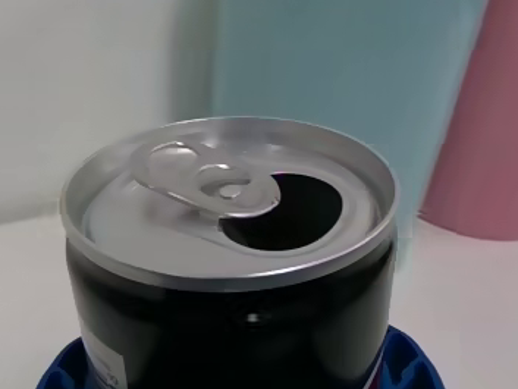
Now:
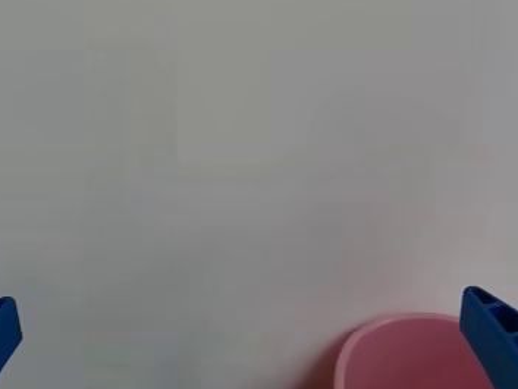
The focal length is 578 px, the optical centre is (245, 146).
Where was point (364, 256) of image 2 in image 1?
out of view
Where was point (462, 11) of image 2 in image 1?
out of view
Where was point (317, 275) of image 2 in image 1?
out of view
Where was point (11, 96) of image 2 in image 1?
out of view
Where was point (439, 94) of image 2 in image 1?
out of view
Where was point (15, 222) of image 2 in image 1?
out of view
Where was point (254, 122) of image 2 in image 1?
out of view
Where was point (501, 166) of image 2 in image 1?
out of view
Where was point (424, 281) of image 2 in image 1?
out of view
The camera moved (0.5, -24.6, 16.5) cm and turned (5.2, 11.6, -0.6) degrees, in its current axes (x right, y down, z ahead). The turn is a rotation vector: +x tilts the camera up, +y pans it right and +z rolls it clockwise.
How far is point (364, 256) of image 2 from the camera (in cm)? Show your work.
Match in image 1: out of view, so can't triangulate
Depth ≈ 30.5 cm
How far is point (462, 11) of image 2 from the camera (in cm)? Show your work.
Match in image 1: out of view, so can't triangulate
Depth ≈ 27.0 cm
